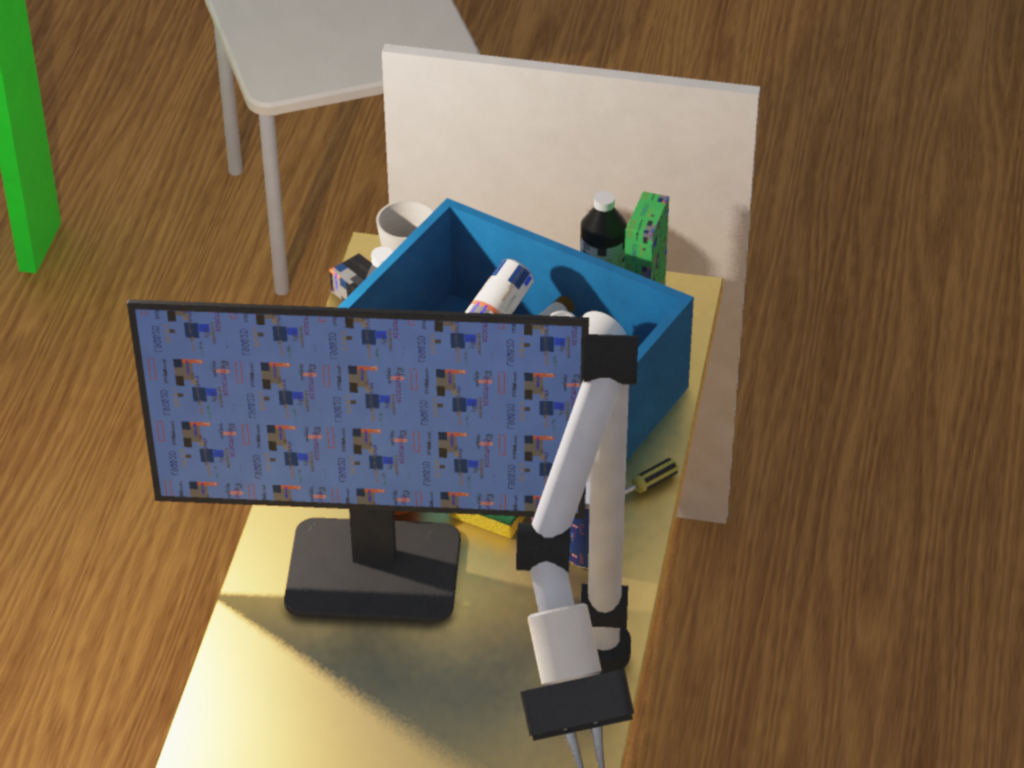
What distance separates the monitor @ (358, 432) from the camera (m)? roughly 3.24 m
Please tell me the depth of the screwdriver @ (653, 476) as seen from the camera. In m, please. roughly 3.51 m
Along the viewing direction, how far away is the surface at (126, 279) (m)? roughly 5.04 m
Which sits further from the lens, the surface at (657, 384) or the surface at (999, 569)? the surface at (999, 569)
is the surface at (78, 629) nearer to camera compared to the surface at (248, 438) no
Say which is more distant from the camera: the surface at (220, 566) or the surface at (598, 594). the surface at (220, 566)
